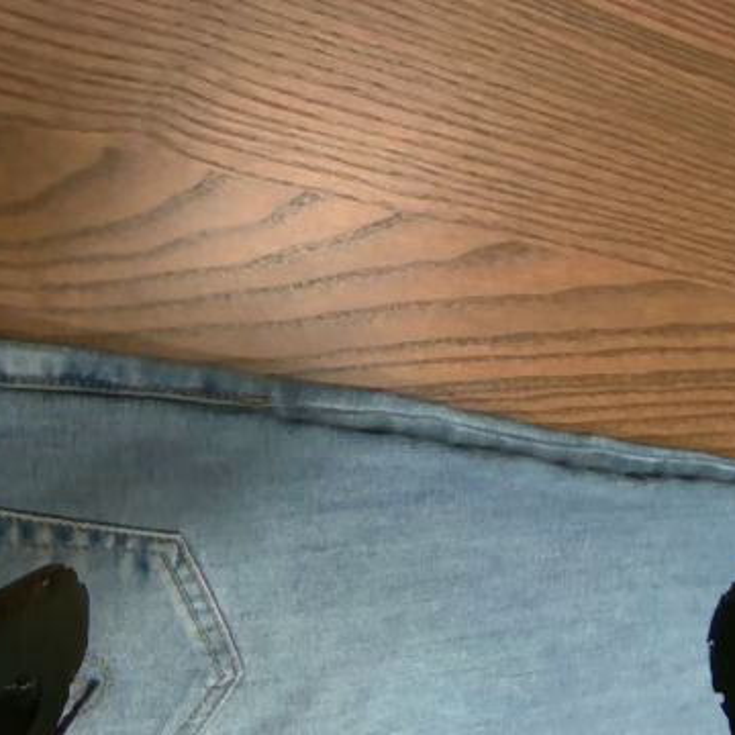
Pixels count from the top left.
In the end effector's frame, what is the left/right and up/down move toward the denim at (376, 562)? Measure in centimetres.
The gripper should go 1.0 centimetres left and 10.9 centimetres down.
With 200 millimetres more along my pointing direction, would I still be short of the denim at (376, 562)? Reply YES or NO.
NO
